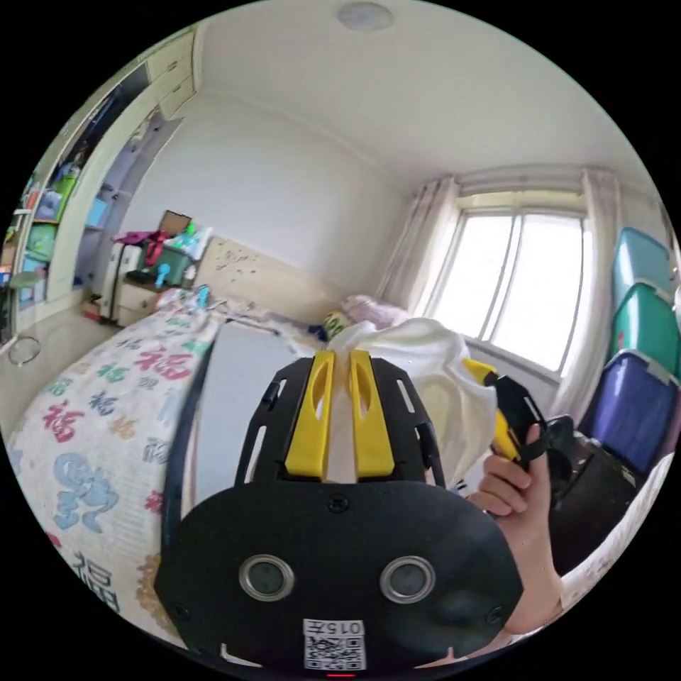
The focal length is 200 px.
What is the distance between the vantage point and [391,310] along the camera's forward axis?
244.2 cm

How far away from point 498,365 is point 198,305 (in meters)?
3.437

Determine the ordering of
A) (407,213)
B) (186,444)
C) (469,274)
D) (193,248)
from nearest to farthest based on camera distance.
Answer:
(186,444) → (193,248) → (469,274) → (407,213)

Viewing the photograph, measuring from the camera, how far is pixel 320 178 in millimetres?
2761

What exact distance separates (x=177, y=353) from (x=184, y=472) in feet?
2.658

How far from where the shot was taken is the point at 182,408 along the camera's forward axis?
553 millimetres

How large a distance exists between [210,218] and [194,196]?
0.516 meters

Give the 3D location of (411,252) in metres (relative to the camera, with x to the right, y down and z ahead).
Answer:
(1.160, -1.585, 3.022)

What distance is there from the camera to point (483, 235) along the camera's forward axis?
244.9 centimetres

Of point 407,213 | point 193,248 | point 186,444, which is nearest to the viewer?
point 186,444

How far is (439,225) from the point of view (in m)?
2.652

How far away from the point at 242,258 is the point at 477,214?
13.169 ft

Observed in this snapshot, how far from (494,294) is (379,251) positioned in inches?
91.89

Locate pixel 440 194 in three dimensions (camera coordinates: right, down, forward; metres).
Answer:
(1.731, -2.690, 2.650)

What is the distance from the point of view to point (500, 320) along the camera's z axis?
2101mm

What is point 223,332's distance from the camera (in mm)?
1495

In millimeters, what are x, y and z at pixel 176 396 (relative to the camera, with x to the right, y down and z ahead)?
(-645, 190, 599)

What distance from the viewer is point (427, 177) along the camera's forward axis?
2834mm

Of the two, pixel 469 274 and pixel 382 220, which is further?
pixel 382 220

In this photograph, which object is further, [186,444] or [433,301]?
[433,301]

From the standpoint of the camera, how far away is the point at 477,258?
2.511 metres

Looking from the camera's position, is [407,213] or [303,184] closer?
[303,184]

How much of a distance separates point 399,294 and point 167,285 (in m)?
3.427
